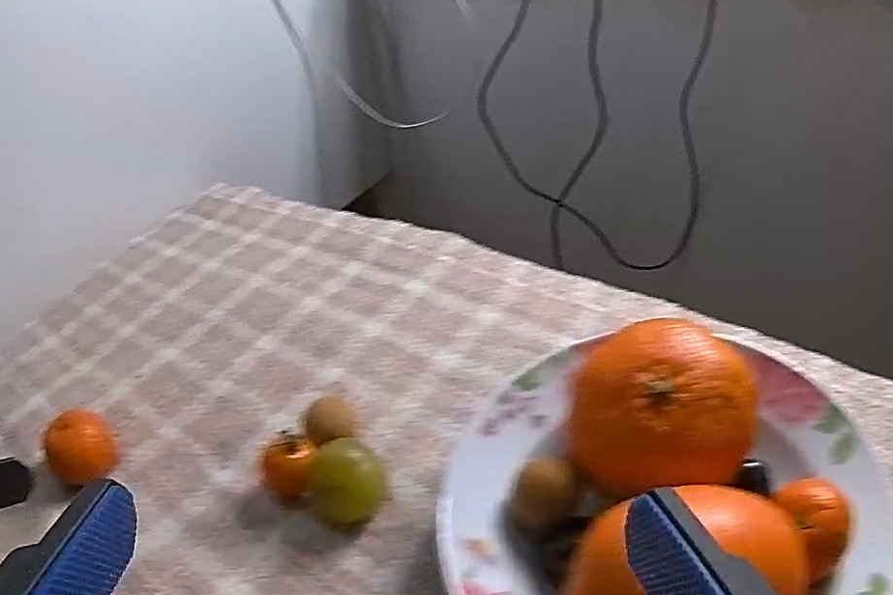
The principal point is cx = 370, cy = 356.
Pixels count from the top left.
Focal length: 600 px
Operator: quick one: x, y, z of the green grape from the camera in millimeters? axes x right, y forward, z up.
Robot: [-11, 228, -66]
